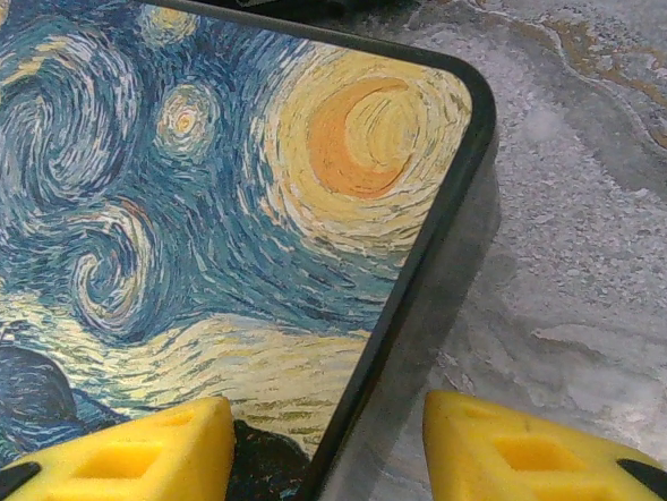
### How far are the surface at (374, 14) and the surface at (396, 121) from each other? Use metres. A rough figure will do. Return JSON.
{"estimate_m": 0.13}

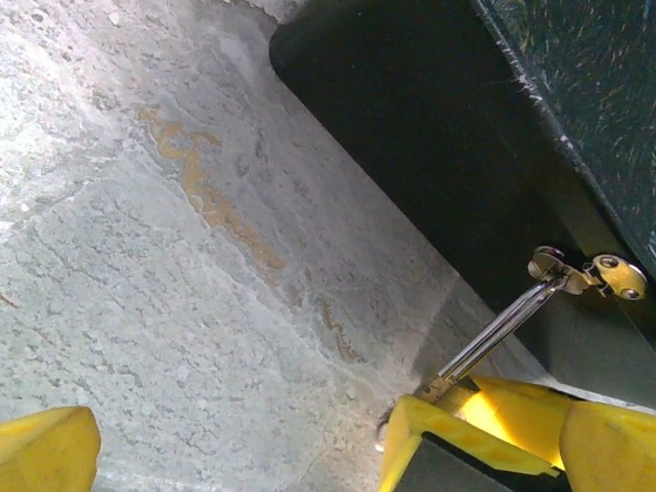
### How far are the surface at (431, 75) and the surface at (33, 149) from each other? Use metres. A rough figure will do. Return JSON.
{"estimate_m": 0.12}

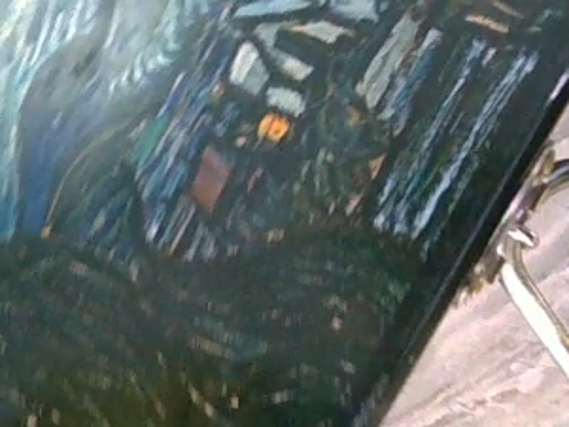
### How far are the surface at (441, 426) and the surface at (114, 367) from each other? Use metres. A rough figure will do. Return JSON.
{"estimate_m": 0.10}

